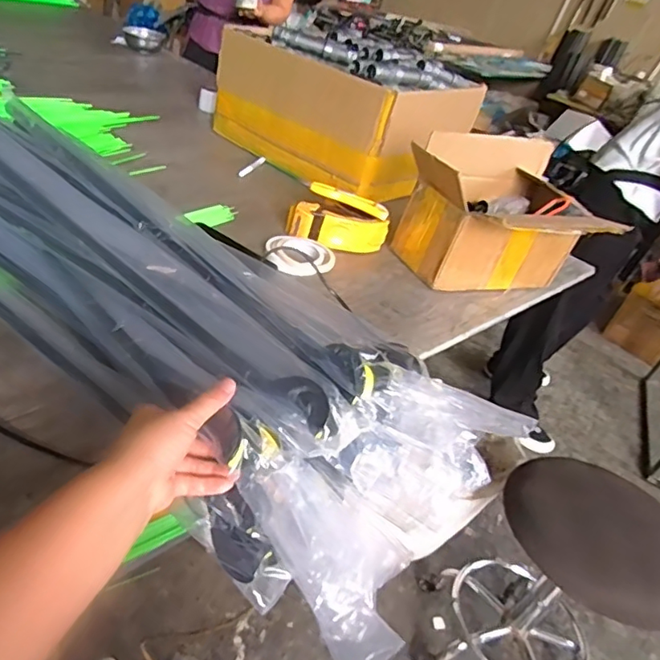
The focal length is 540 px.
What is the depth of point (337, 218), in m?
0.904
